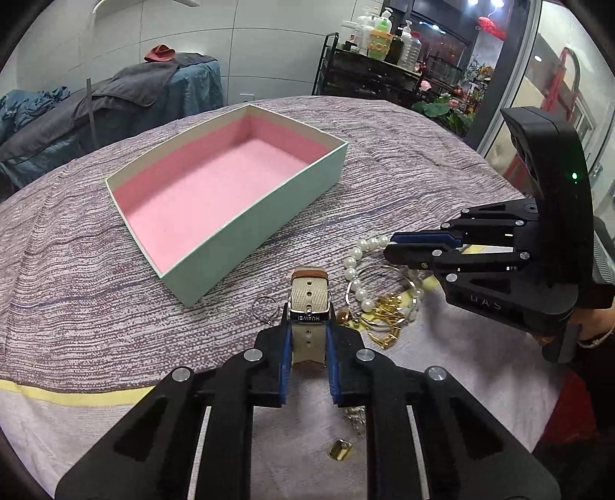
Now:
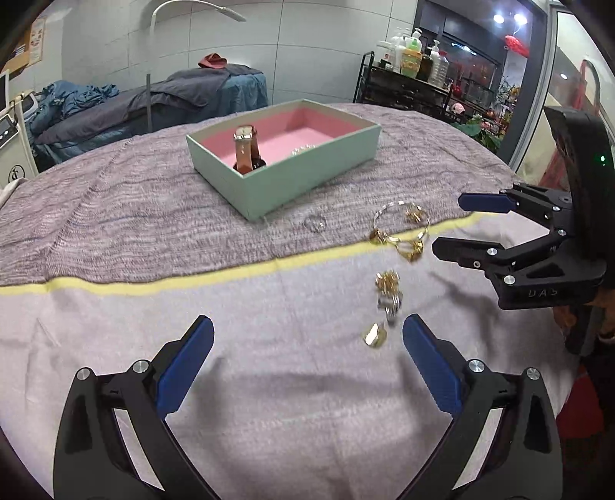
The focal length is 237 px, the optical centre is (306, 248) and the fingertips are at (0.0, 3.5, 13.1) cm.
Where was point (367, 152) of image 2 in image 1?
[330, 180]
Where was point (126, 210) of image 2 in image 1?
[59, 288]
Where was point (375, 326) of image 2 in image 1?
[341, 439]
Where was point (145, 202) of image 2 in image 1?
[76, 276]
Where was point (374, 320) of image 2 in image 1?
[339, 435]
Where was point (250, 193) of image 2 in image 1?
[176, 286]
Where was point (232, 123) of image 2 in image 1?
[164, 150]
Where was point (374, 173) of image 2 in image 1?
[339, 209]
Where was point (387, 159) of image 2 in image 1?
[355, 181]
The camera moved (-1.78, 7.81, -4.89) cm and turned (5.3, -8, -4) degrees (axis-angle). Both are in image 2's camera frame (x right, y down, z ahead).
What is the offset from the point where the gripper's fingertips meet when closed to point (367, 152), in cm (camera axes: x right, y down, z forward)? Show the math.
Same point in image 1: (330, 180)
Lens distortion: too large to triangulate
Depth ≈ 27.8 cm
Right of the camera ≈ 7.8 cm
Down from the camera ≈ -12.2 cm
Offset = (right, down, depth) − fingertips = (7.8, -12.2, 27.8) − (0.0, 3.5, 13.1) = (7.8, -15.7, 14.7) cm
Between the fingers? no
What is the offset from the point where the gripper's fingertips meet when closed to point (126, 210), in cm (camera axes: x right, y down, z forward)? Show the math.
Same point in image 1: (59, 288)
Lens distortion: too large to triangulate
Depth ≈ 20.6 cm
Right of the camera ≈ -20.3 cm
Down from the camera ≈ -4.3 cm
Offset = (right, down, depth) − fingertips = (-20.3, -4.3, 20.6) − (0.0, 3.5, 13.1) = (-20.3, -7.8, 7.5) cm
Between the fingers? no
